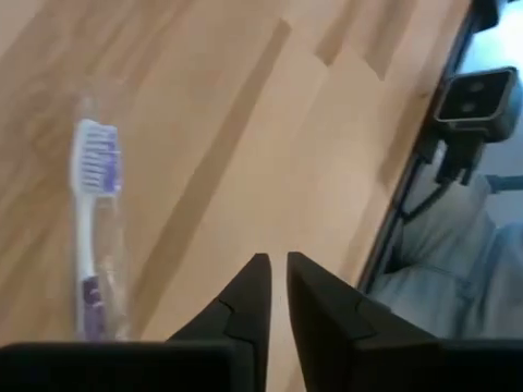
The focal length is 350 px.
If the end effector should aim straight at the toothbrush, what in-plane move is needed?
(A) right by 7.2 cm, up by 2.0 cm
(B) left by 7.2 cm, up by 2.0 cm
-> (B) left by 7.2 cm, up by 2.0 cm
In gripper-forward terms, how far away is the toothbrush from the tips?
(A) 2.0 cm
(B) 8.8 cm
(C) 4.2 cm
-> (C) 4.2 cm
